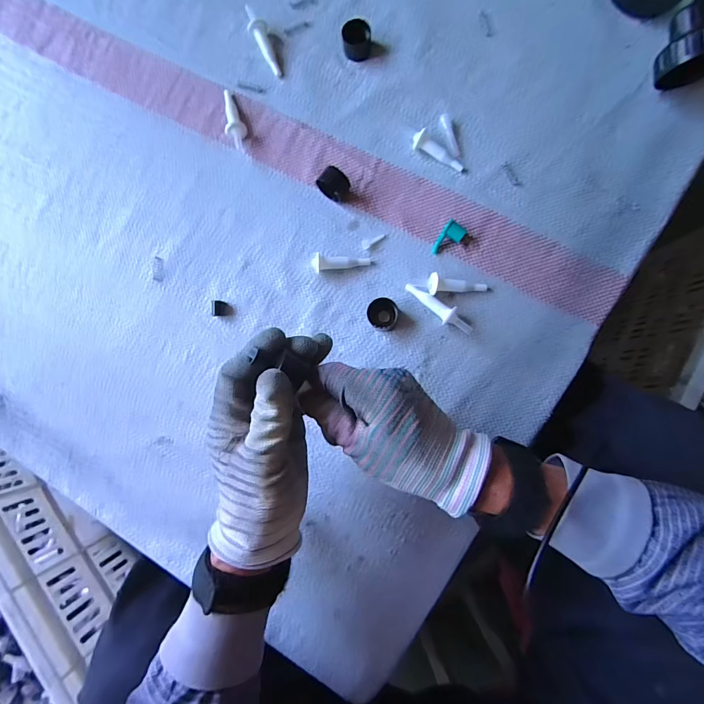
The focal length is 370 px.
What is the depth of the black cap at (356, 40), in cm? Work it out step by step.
Edges: (357, 17), (357, 62)
Physical span: about 4.7 cm
Span in pixels = 62 - 17 = 45 px
Depth = focal length * physical span / span in pixels = 370 * 4.7 / 45 = 38.6 cm
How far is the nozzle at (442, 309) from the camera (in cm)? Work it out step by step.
Edges: (407, 291), (471, 327)
Physical span: about 7.2 cm
Span in pixels = sqrt((471 - 407)^2 + (327 - 291)^2) = 73 px
Depth = focal length * physical span / span in pixels = 370 * 7.2 / 73 = 36.5 cm
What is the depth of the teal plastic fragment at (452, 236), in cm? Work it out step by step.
Edges: (455, 220), (433, 254)
Physical span: about 4.0 cm
Span in pixels = sqrt((455 - 433)^2 + (254 - 220)^2) = 40 px
Depth = focal length * physical span / span in pixels = 370 * 4.0 / 40 = 37.0 cm
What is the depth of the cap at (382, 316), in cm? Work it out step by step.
Edges: (383, 297), (383, 331)
Physical span: about 3.4 cm
Span in pixels = 331 - 297 = 34 px
Depth = focal length * physical span / span in pixels = 370 * 3.4 / 34 = 37.0 cm
